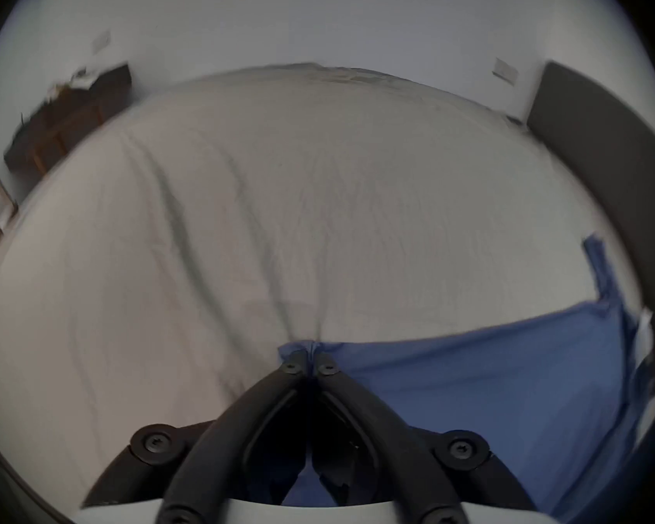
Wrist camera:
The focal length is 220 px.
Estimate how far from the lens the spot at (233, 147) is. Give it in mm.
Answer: 234
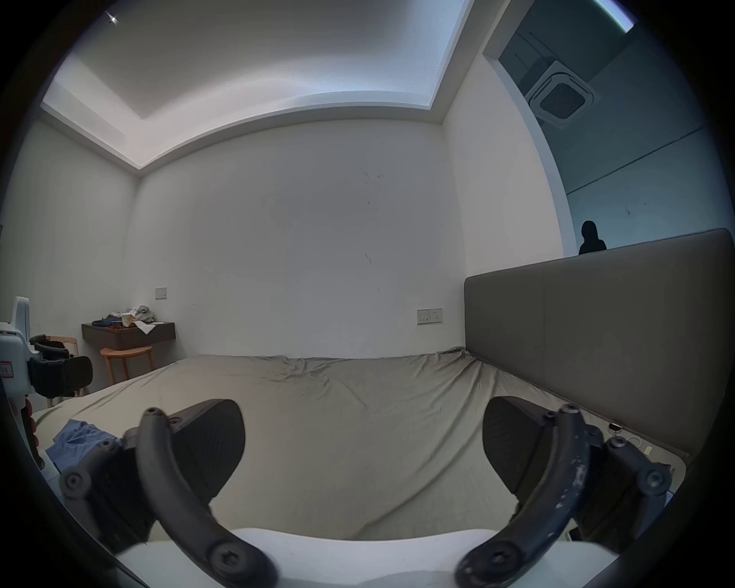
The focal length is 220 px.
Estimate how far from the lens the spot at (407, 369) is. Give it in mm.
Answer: 1109
